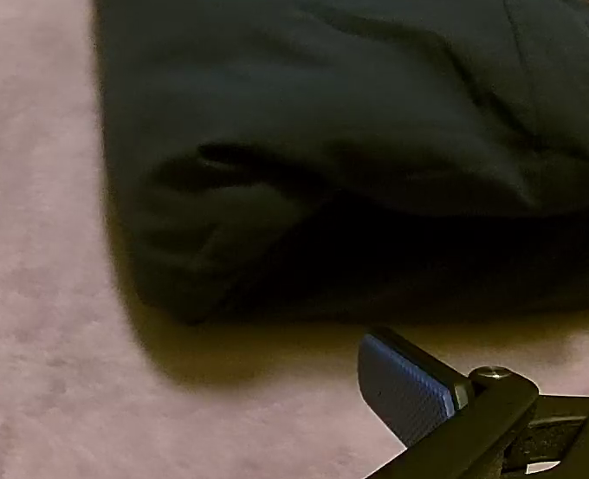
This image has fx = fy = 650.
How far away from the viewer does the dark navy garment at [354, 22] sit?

20.6 cm

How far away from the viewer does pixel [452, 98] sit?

20.6 cm

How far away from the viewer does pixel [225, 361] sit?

24.7 cm

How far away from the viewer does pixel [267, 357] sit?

25.0 cm

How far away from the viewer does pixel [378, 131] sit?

19.1 cm

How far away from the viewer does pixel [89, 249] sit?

26.1 cm

